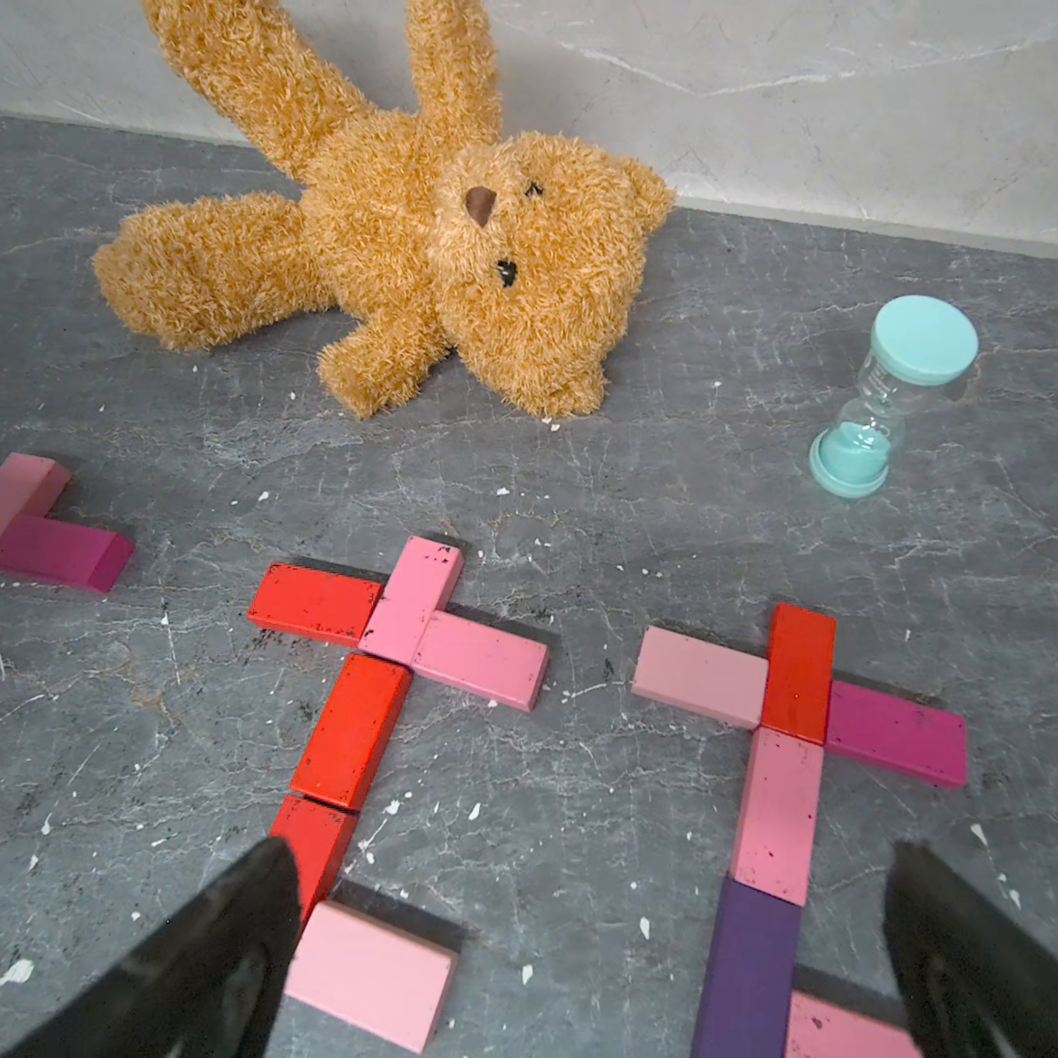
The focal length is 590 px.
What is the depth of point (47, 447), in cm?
35.7
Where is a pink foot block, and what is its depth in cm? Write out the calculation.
Position in the image: (704, 677)
Endpoints: (638, 659), (763, 696)
Size in the image = √((763 − 638)² + (696 − 659)²) = 130 px
Real size ≈ 6.0 cm
Depth = focal length × real size / size in the image = 590 × 6.0 / 130 = 27.2 cm
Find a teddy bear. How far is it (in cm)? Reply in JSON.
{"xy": [474, 240], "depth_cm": 29.5}
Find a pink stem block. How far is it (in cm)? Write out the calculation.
Position in the image: (480, 659)
Endpoints: (422, 641), (540, 680)
Size in the image = √((540 − 422)² + (680 − 641)²) = 124 px
Real size ≈ 6.0 cm
Depth = focal length × real size / size in the image = 590 × 6.0 / 124 = 28.5 cm
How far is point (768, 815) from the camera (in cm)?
25.1
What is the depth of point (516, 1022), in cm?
23.2
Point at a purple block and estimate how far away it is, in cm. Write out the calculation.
Position in the image: (756, 927)
Endpoints: (708, 967), (793, 982)
Size in the image = √((793 − 708)² + (982 − 967)²) = 86 px
Real size ≈ 3.2 cm
Depth = focal length × real size / size in the image = 590 × 3.2 / 86 = 22.0 cm
